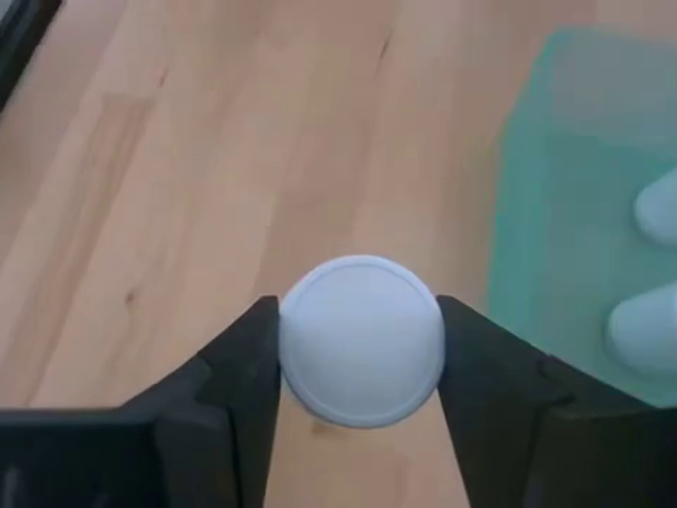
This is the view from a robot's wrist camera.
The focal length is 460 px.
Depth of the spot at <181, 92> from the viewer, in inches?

Roughly 11.3 inches.

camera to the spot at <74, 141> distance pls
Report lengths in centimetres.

Its depth is about 26.6 centimetres.

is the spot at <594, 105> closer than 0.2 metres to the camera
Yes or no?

No

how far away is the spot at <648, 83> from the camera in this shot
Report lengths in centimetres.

Roughly 26.4 centimetres.

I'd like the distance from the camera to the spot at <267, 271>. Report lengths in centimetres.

25.0 centimetres from the camera.

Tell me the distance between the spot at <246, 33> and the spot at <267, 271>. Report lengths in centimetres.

Estimated: 17.3 centimetres.

